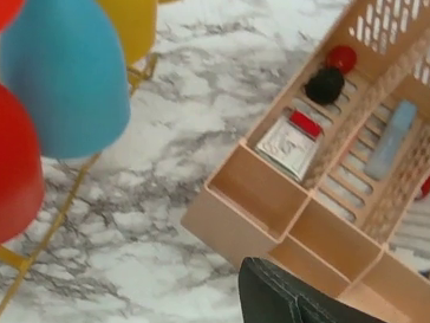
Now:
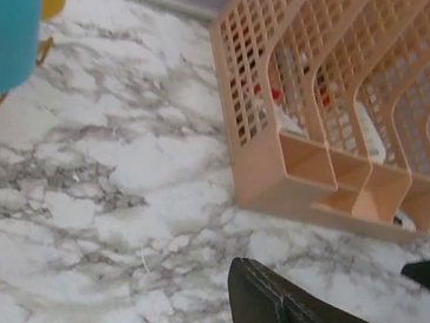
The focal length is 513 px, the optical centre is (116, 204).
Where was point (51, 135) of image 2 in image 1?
[168, 150]
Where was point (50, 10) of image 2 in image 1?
[136, 53]
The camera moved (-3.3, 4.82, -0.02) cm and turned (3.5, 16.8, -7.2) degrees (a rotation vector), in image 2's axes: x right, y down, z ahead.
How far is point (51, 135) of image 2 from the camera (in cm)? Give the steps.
In image 1: (168, 150)
Lens distortion: small
With the camera's turn undone = (168, 150) rotated by (-3.5, -16.8, 7.2) degrees = (21, 179)
Disparity in y = 179 - 135 = 44 px
Pixels from centre = 179 - 204 = -25 px
Depth = (focal length * move down - pixels from centre * move ahead) / disparity = (513 * 4.82 - (-25) * (-0.02)) / 44 = (2472.66 - 0.5) / 44 = 2472.16 / 44 = 56.2 cm
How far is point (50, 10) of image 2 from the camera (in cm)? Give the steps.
In image 1: (136, 53)
Lens distortion: small
With the camera's turn undone = (136, 53) rotated by (-3.5, -16.8, 7.2) degrees = (1, 77)
Disparity in y = 77 - 10 = 67 px
Pixels from centre = 77 - 204 = -127 px
Depth = (focal length * move down - pixels from centre * move ahead) / disparity = (513 * 4.82 - (-127) * (-0.02)) / 67 = (2472.66 - 2.54) / 67 = 2470.12 / 67 = 36.9 cm
